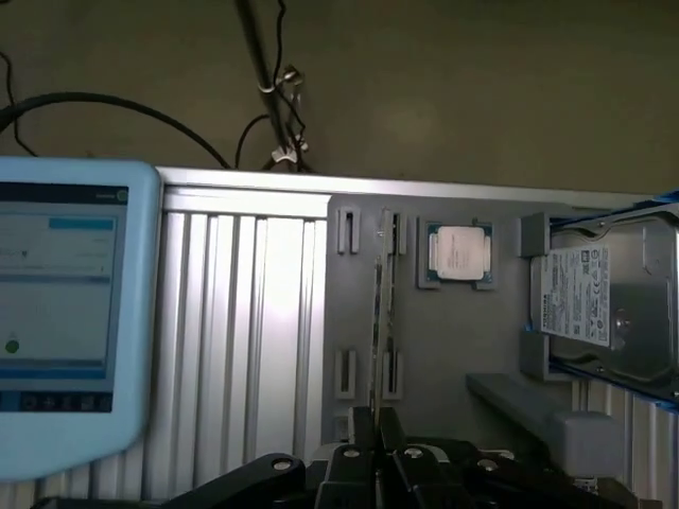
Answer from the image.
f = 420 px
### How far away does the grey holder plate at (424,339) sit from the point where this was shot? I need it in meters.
Looks like 0.338 meters.

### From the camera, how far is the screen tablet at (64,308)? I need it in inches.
About 11.8 inches.

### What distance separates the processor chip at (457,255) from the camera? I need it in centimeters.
Somewhere near 33.0 centimeters.

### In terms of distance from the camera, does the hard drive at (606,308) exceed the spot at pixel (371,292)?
Nope

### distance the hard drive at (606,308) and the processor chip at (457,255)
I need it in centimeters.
It comes to 11.0 centimeters.

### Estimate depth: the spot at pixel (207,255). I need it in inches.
Close to 13.4 inches.

